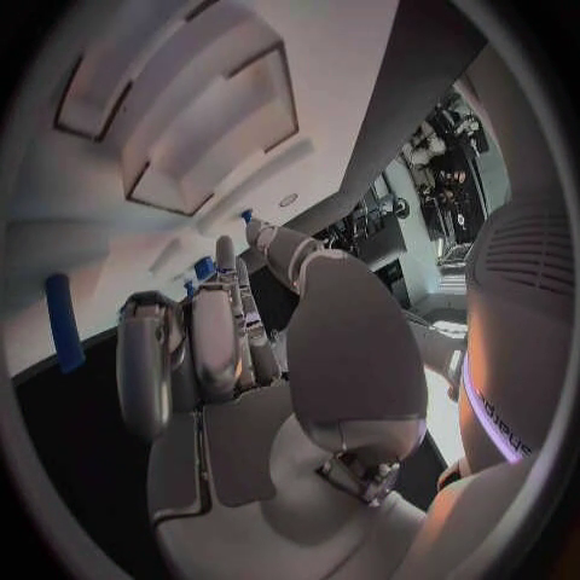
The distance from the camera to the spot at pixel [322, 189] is 19.9 cm.
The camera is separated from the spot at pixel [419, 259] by 229.8 cm.
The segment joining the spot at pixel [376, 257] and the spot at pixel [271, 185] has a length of 148.4 cm.
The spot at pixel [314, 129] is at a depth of 8.8 cm.
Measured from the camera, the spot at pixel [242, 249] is 25.2 cm away.
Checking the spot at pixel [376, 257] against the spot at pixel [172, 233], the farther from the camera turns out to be the spot at pixel [376, 257].
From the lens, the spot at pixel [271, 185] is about 12.4 cm away.
